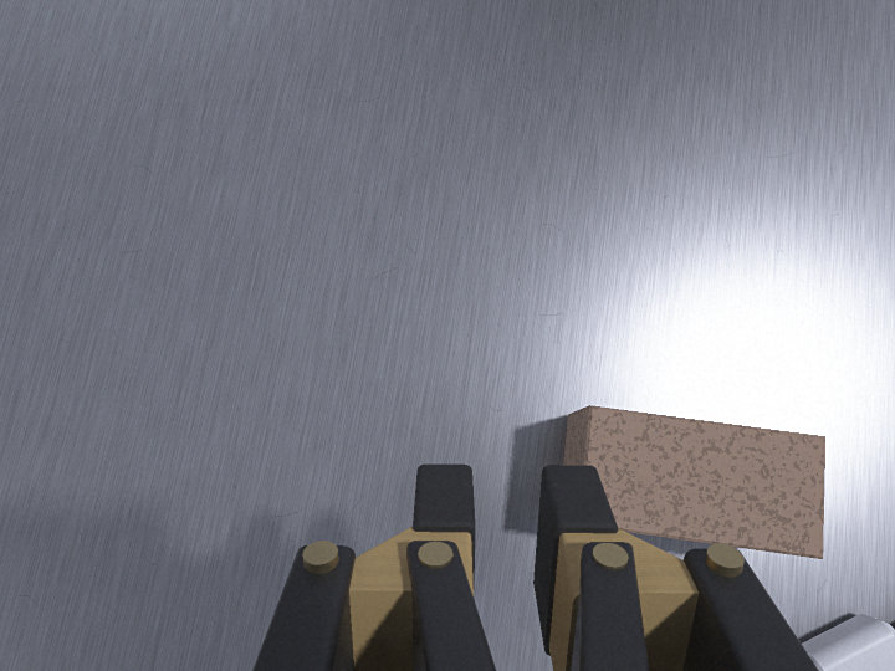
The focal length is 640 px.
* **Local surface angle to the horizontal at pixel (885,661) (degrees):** 0
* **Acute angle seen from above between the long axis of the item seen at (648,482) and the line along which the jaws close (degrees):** 7
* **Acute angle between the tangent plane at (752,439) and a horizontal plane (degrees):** 0
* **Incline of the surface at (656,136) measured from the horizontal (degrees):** 0
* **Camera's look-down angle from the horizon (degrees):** 79
